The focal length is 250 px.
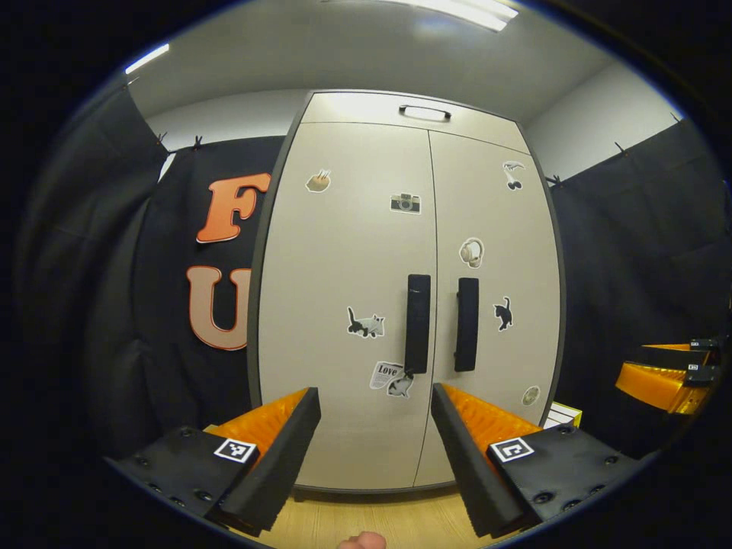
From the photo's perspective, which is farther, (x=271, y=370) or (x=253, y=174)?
(x=253, y=174)

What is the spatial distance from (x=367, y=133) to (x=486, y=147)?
22.8 centimetres

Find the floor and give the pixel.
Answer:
[377, 519]

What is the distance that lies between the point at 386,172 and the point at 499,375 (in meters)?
0.398

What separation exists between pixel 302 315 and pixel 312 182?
22.0 cm

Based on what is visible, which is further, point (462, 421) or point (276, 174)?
point (276, 174)

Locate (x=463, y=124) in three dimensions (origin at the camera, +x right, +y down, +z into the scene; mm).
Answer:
(194, -347, 379)

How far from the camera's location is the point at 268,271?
31.6cm

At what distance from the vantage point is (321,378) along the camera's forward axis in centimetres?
29.8

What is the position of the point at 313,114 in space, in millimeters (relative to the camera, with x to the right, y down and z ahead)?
(-105, -348, 368)

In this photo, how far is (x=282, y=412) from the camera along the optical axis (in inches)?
4.03

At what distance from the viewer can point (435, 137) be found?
1.201ft

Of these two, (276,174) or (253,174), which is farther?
(253,174)

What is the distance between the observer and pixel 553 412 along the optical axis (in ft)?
1.133

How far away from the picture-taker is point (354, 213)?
33.3cm

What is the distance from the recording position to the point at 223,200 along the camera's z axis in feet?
2.795

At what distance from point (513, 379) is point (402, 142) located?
482mm

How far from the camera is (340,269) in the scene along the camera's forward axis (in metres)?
0.321

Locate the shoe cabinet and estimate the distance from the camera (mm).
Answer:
[406,304], 317 mm
